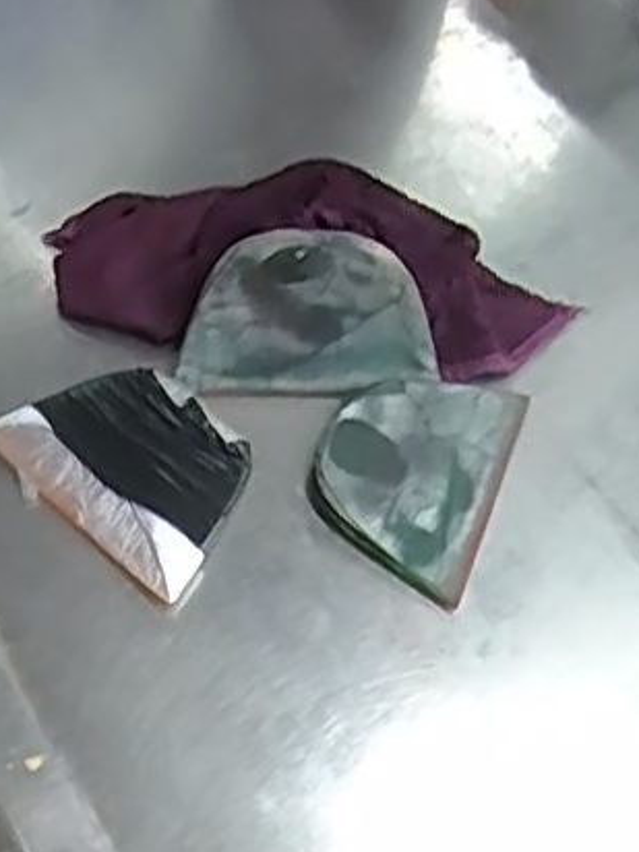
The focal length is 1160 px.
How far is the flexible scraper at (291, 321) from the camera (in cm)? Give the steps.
Endpoints: (179, 350), (435, 350)
True span ≈ 8.7 cm
Apparent span = 435 − 179 = 256 px
Distance = focal length × true span / apparent span = 1160 × 8.7 / 256 = 39.4 cm
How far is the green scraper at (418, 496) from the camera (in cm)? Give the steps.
Endpoints: (511, 390), (435, 605)
True span ≈ 7.4 cm
Apparent span = √((511 − 435)² + (605 − 390)²) = 228 px
Distance = focal length × true span / apparent span = 1160 × 7.4 / 228 = 37.6 cm
